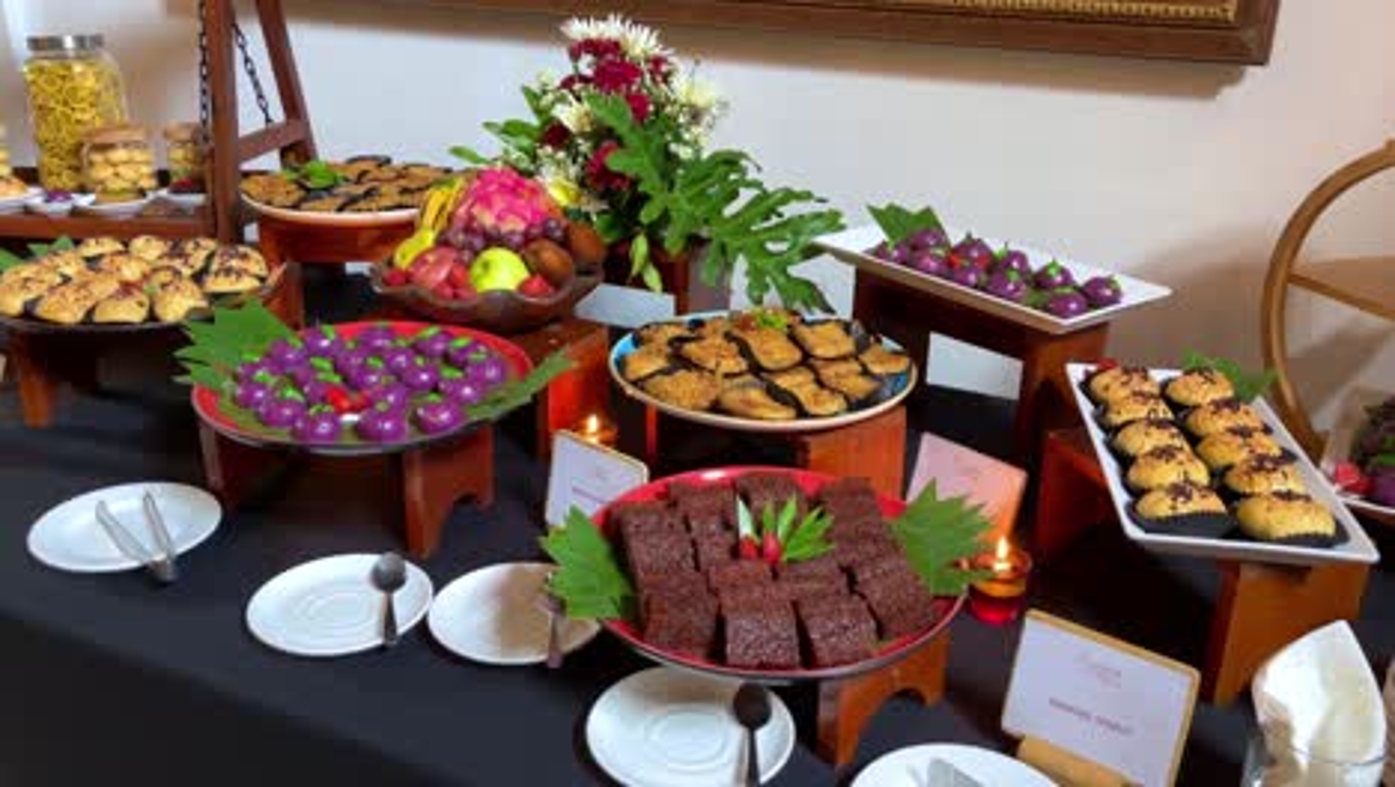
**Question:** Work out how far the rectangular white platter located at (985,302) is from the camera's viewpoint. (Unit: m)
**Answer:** I'd say 1.923m.

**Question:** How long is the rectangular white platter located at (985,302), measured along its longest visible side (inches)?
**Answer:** Probably 16.0in.

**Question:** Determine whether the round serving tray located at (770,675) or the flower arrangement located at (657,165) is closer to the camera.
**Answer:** Going with the round serving tray.

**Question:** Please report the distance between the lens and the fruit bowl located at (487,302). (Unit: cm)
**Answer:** Its depth is about 194.7cm.

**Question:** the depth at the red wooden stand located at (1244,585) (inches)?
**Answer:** It's about 62.5in away.

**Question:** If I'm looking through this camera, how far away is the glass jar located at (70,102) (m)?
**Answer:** Around 2.464m.

